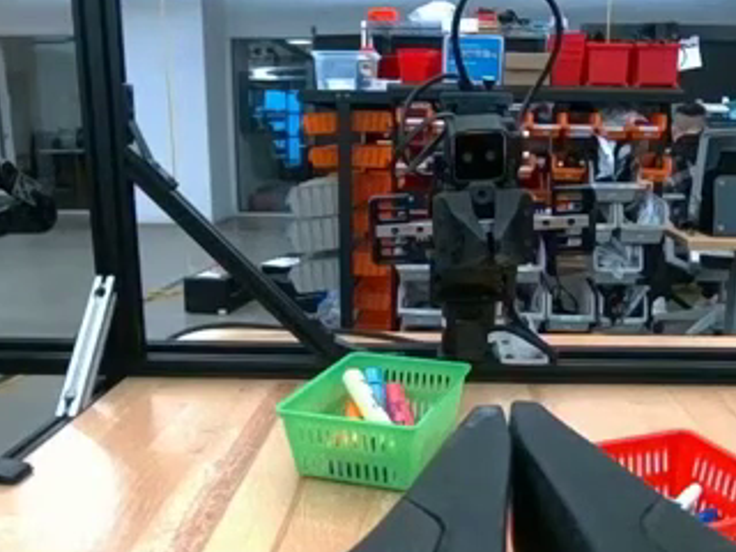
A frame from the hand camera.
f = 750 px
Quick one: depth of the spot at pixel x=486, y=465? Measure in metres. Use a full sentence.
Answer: The spot at pixel x=486, y=465 lies at roughly 0.080 m from the camera.
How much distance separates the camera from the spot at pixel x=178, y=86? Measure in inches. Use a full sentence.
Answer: Seen from the camera, the spot at pixel x=178, y=86 lies at a depth of 195.7 in.
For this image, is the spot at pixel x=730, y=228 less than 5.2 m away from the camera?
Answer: Yes
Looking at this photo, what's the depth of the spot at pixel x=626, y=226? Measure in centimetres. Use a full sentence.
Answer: Along the camera's viewing axis, the spot at pixel x=626, y=226 is 206.6 cm out.
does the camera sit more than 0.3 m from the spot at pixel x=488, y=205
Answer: Yes
